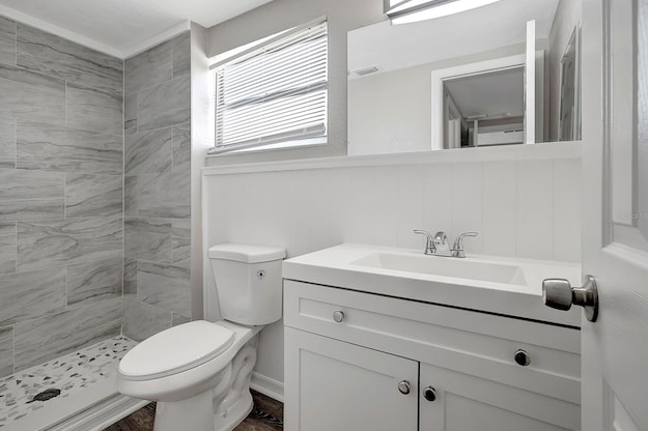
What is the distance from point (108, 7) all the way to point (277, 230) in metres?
1.65

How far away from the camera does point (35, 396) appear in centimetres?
172

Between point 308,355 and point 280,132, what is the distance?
122cm

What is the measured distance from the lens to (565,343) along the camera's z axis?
0.73 m

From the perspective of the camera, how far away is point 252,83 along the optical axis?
6.43 feet

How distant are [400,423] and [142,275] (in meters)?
2.08

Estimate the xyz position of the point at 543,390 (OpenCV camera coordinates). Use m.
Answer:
(0.52, 0.41, 0.75)

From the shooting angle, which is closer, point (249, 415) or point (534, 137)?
point (534, 137)

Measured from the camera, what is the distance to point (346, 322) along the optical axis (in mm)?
1028

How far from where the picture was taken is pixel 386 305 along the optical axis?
0.95 m

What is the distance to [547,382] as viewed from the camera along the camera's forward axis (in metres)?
0.75

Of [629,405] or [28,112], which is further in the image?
[28,112]

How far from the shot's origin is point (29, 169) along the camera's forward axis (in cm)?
197

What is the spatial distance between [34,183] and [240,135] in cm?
133

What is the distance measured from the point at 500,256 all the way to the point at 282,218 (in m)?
1.06

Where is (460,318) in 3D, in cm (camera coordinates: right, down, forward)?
(37, 28, 85)

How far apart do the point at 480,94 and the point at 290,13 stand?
1.15 meters

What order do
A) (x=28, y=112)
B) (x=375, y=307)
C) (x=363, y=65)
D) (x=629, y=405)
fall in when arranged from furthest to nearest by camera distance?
(x=28, y=112) → (x=363, y=65) → (x=375, y=307) → (x=629, y=405)

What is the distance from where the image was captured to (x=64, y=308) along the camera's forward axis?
2.13m

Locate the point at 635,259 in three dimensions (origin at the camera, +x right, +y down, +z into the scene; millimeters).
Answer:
(346, 49, 353)

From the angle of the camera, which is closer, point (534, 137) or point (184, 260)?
point (534, 137)

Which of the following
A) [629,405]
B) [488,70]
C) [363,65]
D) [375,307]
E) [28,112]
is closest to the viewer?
[629,405]

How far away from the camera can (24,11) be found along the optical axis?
74.7 inches
